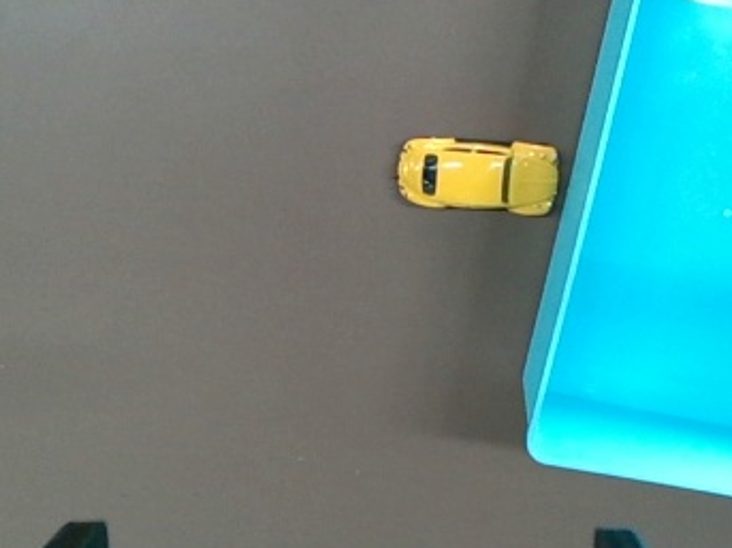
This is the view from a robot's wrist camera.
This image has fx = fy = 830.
### Based on this photo, what's the distance between the surface at x=148, y=448 and the surface at x=252, y=220 in millimetres? Roughly is fine.
Best guess: 187 millimetres.

### Quick one: depth of the surface at x=272, y=355 in millimetres? Roughly is fine.
Estimated at 594 millimetres.

### From the camera, how far is the surface at x=148, y=448 in millimetres? Roughly is fine.
Looks like 614 millimetres.

### What's the camera's distance to the surface at x=52, y=367 in millimetres? Roughly is fine.
Close to 604 millimetres.

### In three-dimensional space, how far apart are the surface at x=272, y=355 and the surface at x=573, y=297 in millimetres? Roughly is fine.
Straight line: 217 millimetres.

### Depth reading at the surface at x=252, y=220 in millimetres? Roughly is fine.
I'd say 574 millimetres.

### I'd like the distance from the camera to the surface at x=594, y=414. (in millimetres) Roughly is fine.
573 millimetres or so.

### Distance from the surface at x=52, y=367 to the surface at x=594, y=414 in millimetres? Roughly is fine.
Just about 386 millimetres.

